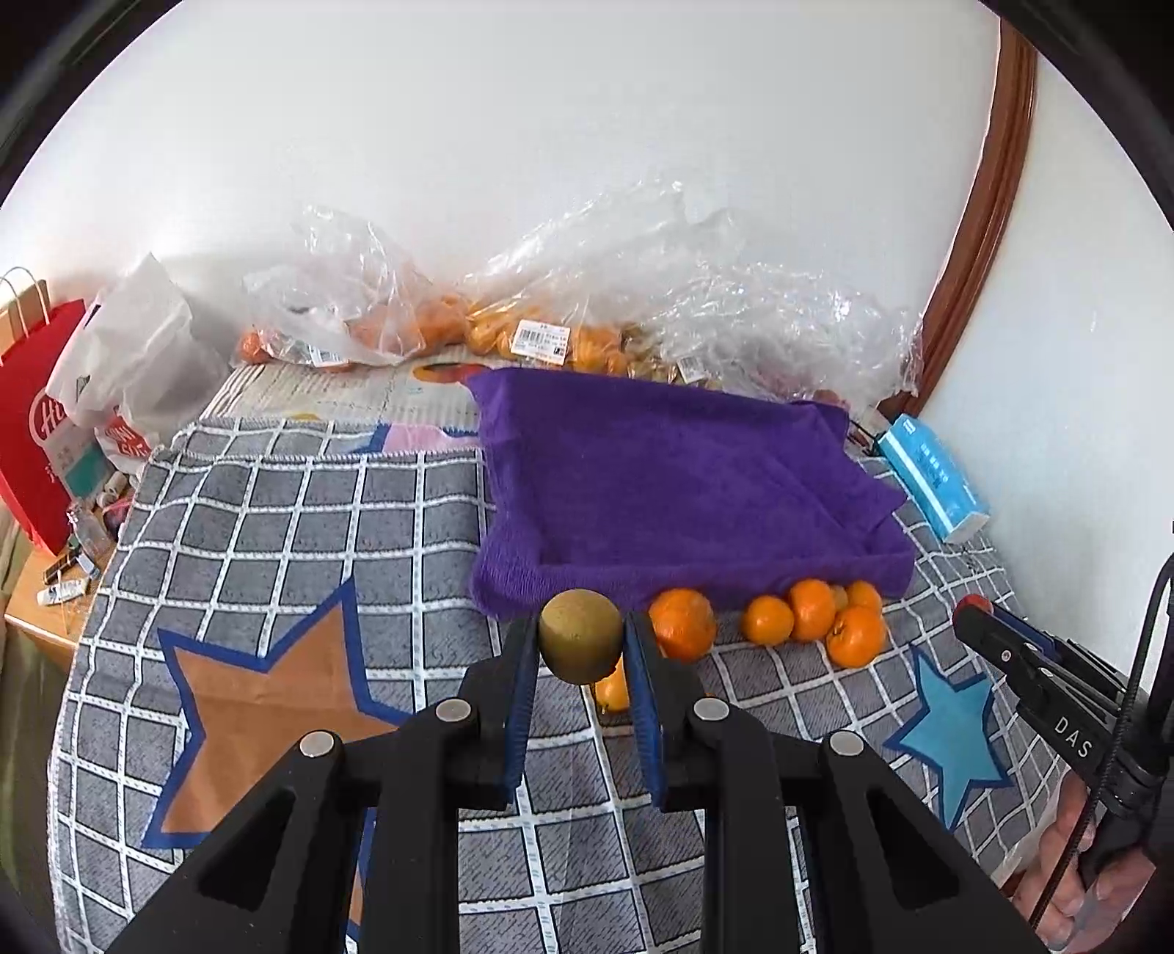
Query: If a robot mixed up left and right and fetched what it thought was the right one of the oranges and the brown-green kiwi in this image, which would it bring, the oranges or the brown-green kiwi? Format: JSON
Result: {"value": "the brown-green kiwi"}
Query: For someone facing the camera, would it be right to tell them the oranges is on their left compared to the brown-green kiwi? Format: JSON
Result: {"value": "yes"}
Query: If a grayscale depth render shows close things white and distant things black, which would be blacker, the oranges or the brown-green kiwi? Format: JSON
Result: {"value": "the oranges"}
